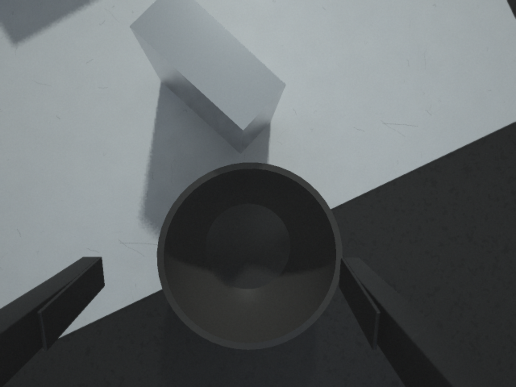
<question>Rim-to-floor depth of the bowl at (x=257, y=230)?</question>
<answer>0.033 m.</answer>
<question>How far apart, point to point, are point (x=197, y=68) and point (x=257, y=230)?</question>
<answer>0.087 m.</answer>
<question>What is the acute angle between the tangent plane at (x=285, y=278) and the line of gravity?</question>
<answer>45 deg.</answer>
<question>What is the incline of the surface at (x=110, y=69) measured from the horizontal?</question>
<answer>0 deg.</answer>
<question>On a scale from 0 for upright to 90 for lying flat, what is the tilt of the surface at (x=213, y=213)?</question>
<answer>45 deg.</answer>
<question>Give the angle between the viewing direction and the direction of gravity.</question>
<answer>5 deg.</answer>
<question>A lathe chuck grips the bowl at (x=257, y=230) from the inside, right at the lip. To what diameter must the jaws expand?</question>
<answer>0.076 m.</answer>
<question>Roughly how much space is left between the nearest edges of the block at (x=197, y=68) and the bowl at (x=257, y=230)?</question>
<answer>0.010 m.</answer>
